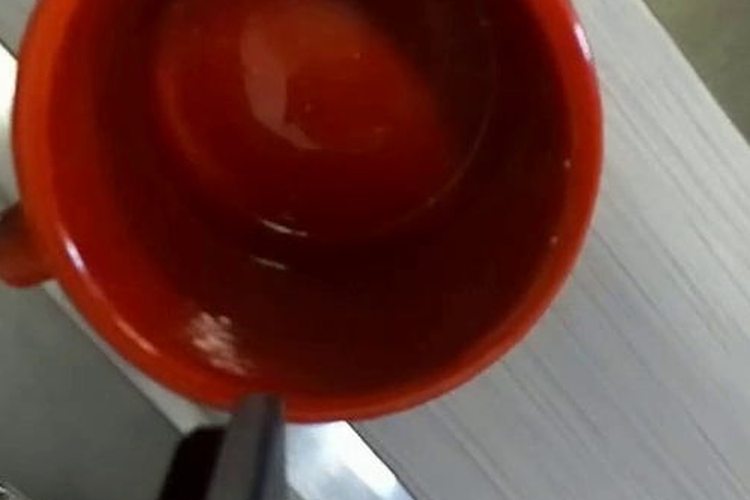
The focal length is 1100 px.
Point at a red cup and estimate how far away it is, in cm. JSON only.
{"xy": [306, 127], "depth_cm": 24.6}
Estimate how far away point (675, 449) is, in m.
0.27
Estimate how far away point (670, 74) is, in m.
0.24
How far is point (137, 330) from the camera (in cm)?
17.6
